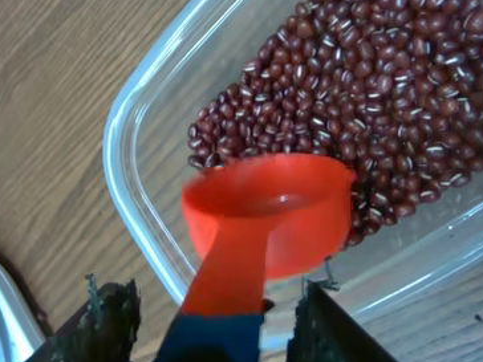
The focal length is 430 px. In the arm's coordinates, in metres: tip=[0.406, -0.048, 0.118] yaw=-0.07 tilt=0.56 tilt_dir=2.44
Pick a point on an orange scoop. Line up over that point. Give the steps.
Orange scoop: at (267, 204)
Where the gripper would land: (341, 197)
Gap right in the image ≈ -0.015 m
Gap up in the image ≈ 0.007 m
Image right, in the arm's axes = (cos(yaw), sin(yaw)) = (cos(-0.07), sin(-0.07)) = (0.998, -0.070)
Image up, in the arm's axes = (-sin(yaw), cos(yaw)) = (0.070, 0.998)
Move = gap right × image right + gap up × image up = -0.015 × (0.998, -0.070) + 0.007 × (0.070, 0.998) = (-0.014, 0.008) m
New position = tip + move = (0.406, -0.048) + (-0.014, 0.008) = (0.392, -0.040) m
Distance to move = √((-0.014)² + 0.008²) = 0.016 m
Lined up to begin with (within 0.02 m)? 0.016 < 0.02, so yes
